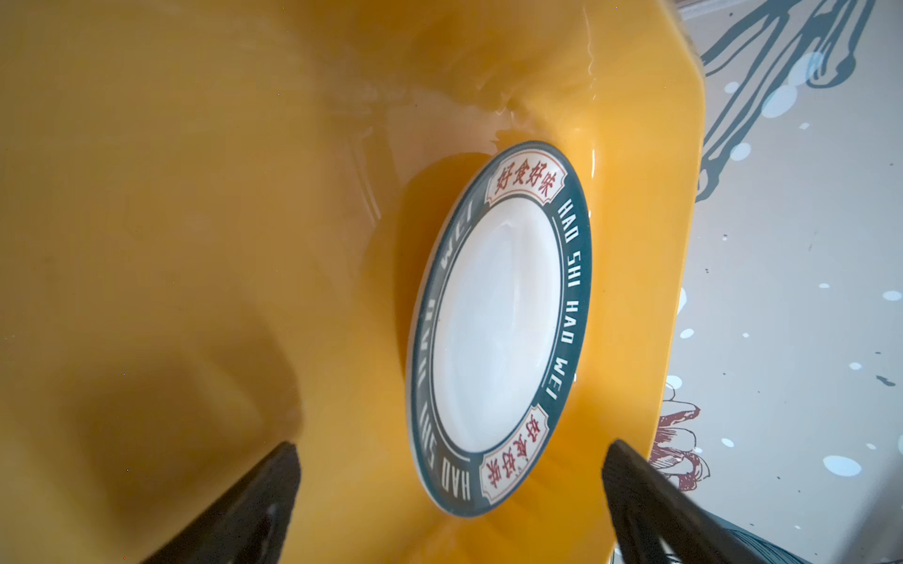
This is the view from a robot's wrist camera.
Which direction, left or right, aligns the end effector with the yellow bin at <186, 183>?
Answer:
left
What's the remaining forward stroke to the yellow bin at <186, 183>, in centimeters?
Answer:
About 1.6 cm.
